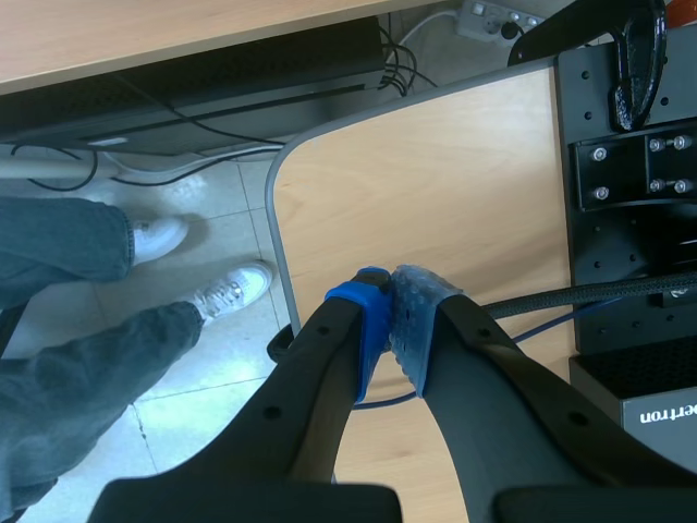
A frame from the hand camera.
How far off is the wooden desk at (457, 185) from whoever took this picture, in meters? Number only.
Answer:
0.344
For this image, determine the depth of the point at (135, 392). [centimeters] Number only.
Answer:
81.5
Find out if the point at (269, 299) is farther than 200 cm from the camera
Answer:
no
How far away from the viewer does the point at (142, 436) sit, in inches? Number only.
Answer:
45.8
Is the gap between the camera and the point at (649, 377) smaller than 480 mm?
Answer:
yes
